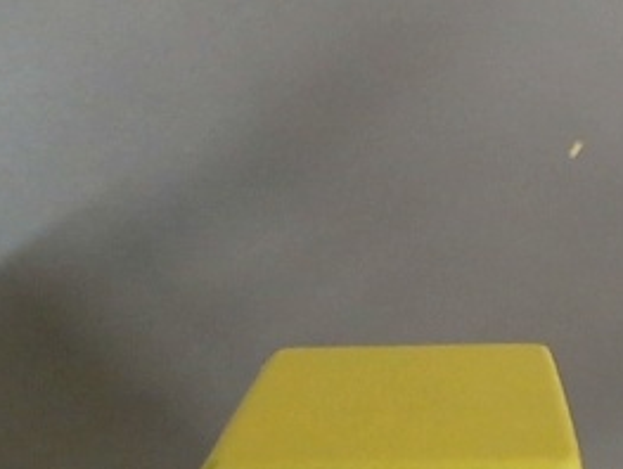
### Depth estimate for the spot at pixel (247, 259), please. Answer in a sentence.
That's 17.1 in.

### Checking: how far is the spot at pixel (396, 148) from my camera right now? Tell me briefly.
Somewhere near 15.8 in.

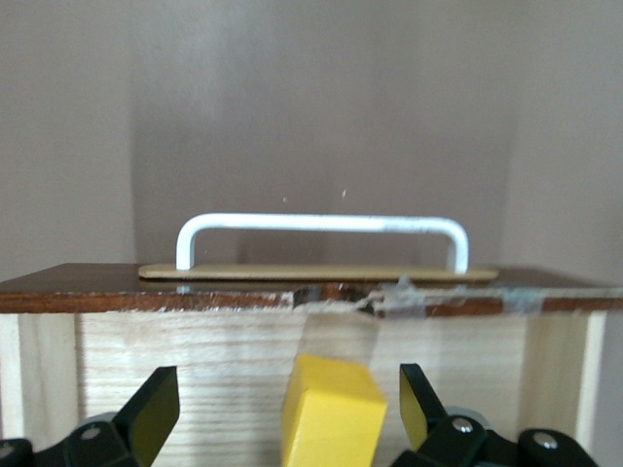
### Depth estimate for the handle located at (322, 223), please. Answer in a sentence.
That's 8.1 in.

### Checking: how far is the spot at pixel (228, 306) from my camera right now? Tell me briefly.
Somewhere near 6.7 in.

